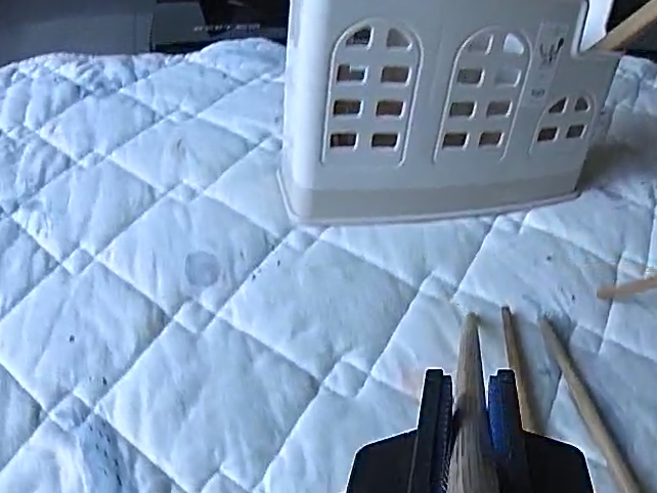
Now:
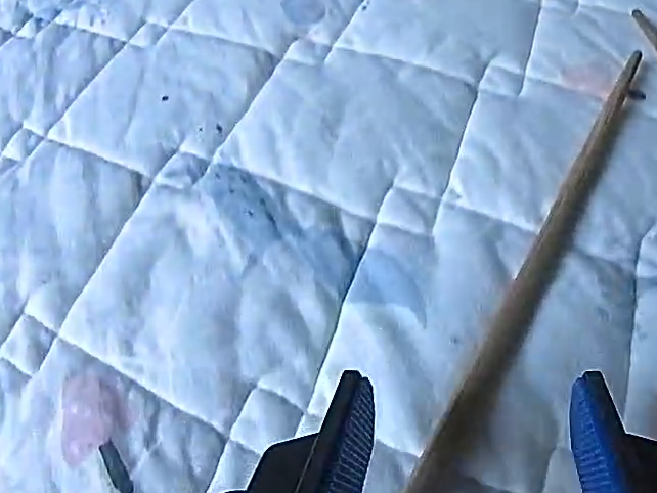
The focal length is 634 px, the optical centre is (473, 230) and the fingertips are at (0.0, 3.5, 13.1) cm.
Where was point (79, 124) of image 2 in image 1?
[6, 339]
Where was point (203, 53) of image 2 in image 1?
[111, 298]
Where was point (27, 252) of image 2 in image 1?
out of view
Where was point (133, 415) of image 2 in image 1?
out of view
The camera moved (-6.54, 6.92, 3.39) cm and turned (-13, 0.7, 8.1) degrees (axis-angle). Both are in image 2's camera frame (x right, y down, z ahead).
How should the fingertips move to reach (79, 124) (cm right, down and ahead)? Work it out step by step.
In image 1: (6, 339)
Lens distortion: too large to triangulate
Depth by eye ≈ 20.5 cm
Right of the camera ≈ -15.0 cm
Down from the camera ≈ -4.1 cm
Offset = (right, down, depth) - fingertips = (-15.0, -4.1, 20.5) - (0.0, 3.5, 13.1) = (-15.0, -7.6, 7.4) cm
Between the fingers? no
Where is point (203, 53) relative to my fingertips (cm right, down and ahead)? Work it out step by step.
In image 1: (111, 298)
Lens distortion: too large to triangulate
Depth by eye ≈ 23.7 cm
Right of the camera ≈ -11.2 cm
Down from the camera ≈ -7.3 cm
Offset = (right, down, depth) - fingertips = (-11.2, -7.3, 23.7) - (0.0, 3.5, 13.1) = (-11.2, -10.8, 10.6) cm
Between the fingers? no
